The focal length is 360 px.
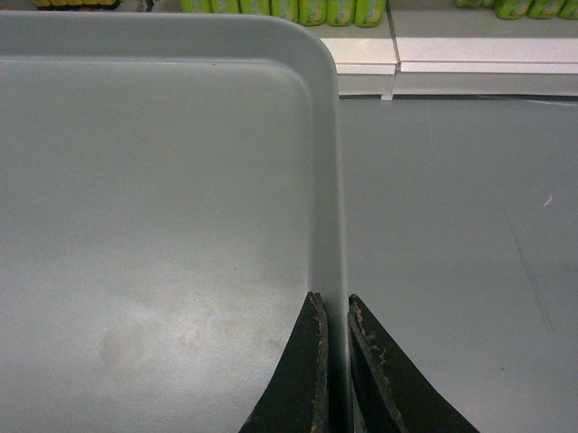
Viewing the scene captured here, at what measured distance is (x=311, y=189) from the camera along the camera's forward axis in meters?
0.122

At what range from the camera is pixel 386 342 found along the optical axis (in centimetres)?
7.6

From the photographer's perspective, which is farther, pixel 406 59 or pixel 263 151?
pixel 406 59

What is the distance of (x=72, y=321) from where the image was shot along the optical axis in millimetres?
101

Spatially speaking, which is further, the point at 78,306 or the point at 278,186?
the point at 278,186

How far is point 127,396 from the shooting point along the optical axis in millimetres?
96

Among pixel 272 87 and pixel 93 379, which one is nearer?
pixel 93 379

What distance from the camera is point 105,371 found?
9.9 cm

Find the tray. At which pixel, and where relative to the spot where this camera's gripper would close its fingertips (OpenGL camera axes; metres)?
(163, 199), offset (-0.053, 0.030, -0.020)

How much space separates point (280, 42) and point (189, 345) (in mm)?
116

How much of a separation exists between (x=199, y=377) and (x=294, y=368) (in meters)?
0.042

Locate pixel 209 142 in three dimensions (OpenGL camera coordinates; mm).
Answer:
(-32, 29, -134)

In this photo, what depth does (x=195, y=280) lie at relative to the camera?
10.6 cm

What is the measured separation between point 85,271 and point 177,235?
29 millimetres

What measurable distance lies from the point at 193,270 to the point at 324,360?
53 millimetres

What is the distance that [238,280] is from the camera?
0.106 metres

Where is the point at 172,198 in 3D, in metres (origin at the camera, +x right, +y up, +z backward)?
(-0.041, 0.008, -0.122)

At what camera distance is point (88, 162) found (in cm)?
12.9
